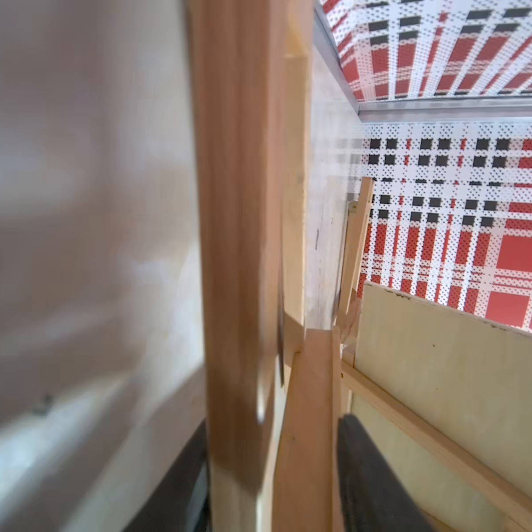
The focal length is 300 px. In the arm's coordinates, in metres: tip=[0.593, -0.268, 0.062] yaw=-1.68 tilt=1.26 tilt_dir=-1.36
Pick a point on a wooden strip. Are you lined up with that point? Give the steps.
Wooden strip: at (514, 503)
Spot straight below the gripper: (177, 407)
Offset right in the picture ~ 0.195 m
Offset up in the picture ~ -0.169 m
Picture right, in the arm's axes = (cos(yaw), sin(yaw)) = (cos(-1.68), sin(-1.68)) = (-0.109, -0.994)
Picture up, in the arm's axes = (-sin(yaw), cos(yaw)) = (0.994, -0.109)
Move = offset right * picture right + offset up * picture up = 0.195 * (-0.109, -0.994) + (-0.169) * (0.994, -0.109) = (-0.189, -0.175) m
Target = tip + move = (0.593, -0.268) + (-0.189, -0.175) = (0.404, -0.443) m
Length of the move = sqrt((-0.189)**2 + (-0.175)**2) = 0.258 m
Lined up (within 0.02 m)? 0.258 >= 0.02, so no
